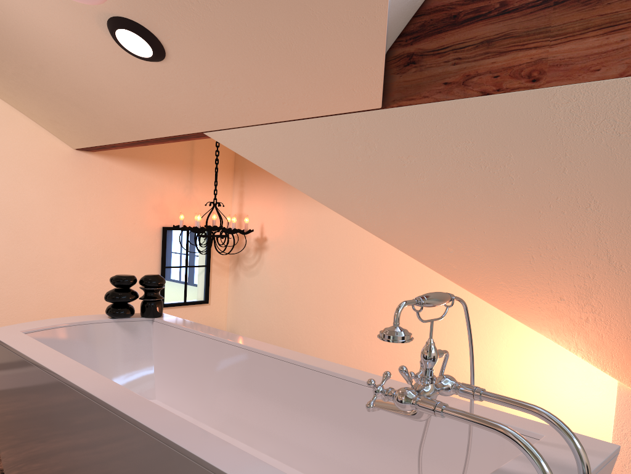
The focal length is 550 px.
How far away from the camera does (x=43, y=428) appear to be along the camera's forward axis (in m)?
1.77

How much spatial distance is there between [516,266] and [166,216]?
9.67 feet

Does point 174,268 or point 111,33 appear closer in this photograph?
point 111,33

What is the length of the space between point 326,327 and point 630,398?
85.0 inches

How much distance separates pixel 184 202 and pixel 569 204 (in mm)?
3226

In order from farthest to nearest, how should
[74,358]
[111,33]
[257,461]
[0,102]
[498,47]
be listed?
[0,102] → [74,358] → [111,33] → [498,47] → [257,461]

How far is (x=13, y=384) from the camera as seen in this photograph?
1.95 metres

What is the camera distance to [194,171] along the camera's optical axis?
4.39 meters

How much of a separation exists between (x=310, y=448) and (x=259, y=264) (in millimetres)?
2652

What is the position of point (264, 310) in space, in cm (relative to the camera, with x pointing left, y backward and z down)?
(41, -441, 41)

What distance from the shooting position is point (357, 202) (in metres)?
2.30

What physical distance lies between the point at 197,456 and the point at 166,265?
3.28 meters

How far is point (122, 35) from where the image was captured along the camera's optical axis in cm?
210

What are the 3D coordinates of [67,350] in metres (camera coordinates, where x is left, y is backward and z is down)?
(1.08, -2.38, 0.40)

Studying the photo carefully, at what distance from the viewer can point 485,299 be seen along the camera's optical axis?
2.23 metres

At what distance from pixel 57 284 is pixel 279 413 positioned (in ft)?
7.76

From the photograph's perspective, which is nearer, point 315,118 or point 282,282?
point 315,118

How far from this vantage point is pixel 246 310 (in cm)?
457

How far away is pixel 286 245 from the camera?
4.22 m

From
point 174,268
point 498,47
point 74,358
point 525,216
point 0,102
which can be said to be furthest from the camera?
point 174,268

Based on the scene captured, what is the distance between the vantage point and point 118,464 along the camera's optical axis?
1413 mm

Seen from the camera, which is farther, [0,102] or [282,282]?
[282,282]

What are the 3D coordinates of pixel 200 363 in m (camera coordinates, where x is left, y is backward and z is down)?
(0.49, -2.35, 0.45)
